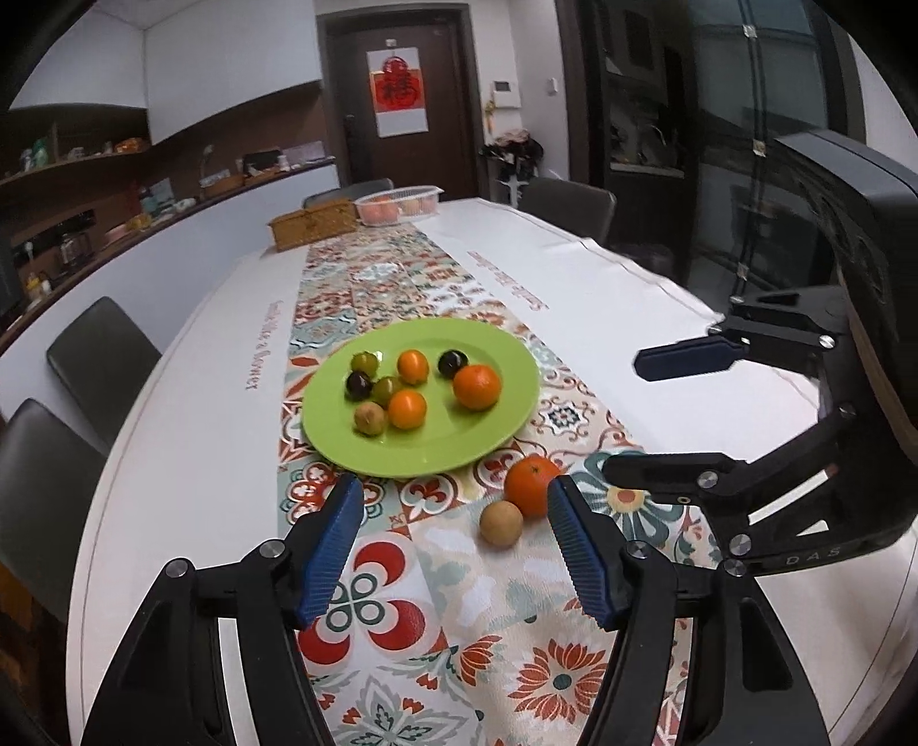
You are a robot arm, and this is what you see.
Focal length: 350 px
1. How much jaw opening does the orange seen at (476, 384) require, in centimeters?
4.0 cm
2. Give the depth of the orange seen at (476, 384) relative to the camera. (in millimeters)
286 mm
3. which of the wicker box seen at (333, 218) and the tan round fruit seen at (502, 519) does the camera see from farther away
the wicker box
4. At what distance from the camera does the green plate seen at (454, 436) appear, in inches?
10.9 in
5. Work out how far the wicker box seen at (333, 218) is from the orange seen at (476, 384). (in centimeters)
86.5 cm
